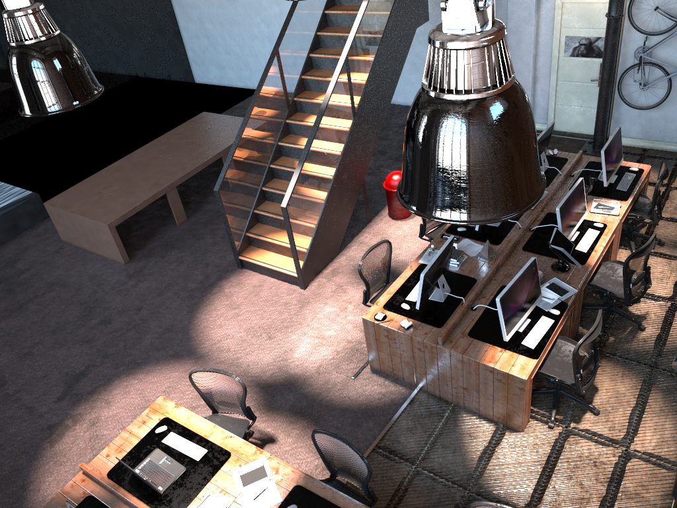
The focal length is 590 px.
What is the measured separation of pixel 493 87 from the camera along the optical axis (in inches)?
60.1

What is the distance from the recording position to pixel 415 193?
1.71m

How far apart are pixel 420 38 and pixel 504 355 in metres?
7.70

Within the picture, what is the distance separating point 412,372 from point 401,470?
3.36 ft

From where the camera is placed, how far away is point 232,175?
776cm

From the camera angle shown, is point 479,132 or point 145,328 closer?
point 479,132

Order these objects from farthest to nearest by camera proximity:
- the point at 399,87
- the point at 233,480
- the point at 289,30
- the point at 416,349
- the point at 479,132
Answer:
1. the point at 399,87
2. the point at 289,30
3. the point at 416,349
4. the point at 233,480
5. the point at 479,132

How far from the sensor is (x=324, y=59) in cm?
838

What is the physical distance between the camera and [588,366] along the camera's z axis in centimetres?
524

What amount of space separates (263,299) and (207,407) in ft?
5.84

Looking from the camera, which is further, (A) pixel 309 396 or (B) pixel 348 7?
(B) pixel 348 7

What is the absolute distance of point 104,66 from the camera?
43.6 ft

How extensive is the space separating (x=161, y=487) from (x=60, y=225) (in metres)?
6.02

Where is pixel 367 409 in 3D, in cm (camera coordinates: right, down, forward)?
(30, 158, 596)

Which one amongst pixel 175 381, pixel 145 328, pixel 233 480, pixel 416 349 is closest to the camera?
pixel 233 480

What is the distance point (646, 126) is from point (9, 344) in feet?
32.2

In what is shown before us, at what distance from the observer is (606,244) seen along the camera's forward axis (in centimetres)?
646

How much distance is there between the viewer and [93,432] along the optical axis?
20.5ft

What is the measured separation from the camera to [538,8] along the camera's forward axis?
30.5ft

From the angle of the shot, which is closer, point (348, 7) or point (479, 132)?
point (479, 132)

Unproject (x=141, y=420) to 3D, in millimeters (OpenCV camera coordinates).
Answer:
(-1793, 1511, 5327)

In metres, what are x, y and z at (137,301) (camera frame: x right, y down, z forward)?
(-2.75, 0.65, 8.03)

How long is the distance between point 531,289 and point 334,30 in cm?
495
